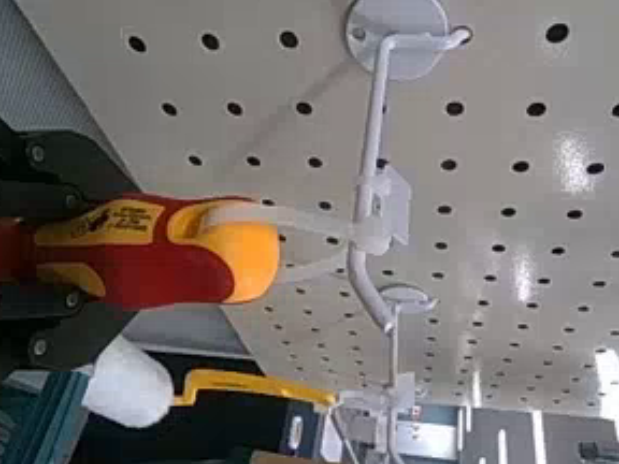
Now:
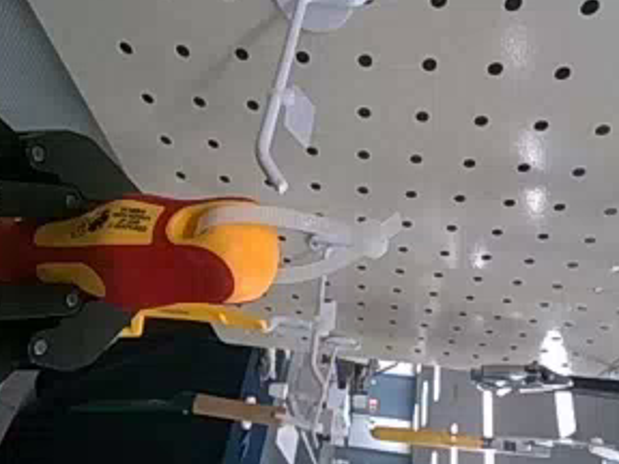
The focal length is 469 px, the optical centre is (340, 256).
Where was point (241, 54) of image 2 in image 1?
[303, 108]
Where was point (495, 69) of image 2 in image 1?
out of view
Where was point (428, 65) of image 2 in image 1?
[535, 110]
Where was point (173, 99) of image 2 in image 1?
[223, 160]
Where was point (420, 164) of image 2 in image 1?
[512, 217]
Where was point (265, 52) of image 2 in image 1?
[332, 105]
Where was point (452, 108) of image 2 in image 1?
[561, 157]
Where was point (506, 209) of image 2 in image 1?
[614, 261]
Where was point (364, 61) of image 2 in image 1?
[453, 109]
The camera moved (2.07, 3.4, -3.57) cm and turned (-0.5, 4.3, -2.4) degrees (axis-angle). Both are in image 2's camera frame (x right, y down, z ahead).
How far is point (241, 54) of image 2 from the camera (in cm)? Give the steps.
Same point in image 1: (303, 108)
Lens distortion: small
Without the rotation = (303, 108) rotated by (0.5, -4.3, 2.4) degrees = (274, 100)
Shift in y = 100 - 54 = 46 px
Pixels from centre = 100 - 256 = -156 px
Depth = (focal length × move down - pixels from centre × move ahead) / shift = (469 × 3.4 - (-156) × (-3.57)) / 46 = (1594.6 - 556.92) / 46 = 1037.68 / 46 = 22.6 cm
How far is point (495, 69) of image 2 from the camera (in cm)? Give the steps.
Same point in image 1: out of view, so can't triangulate
Estimated depth ≈ 20.6 cm
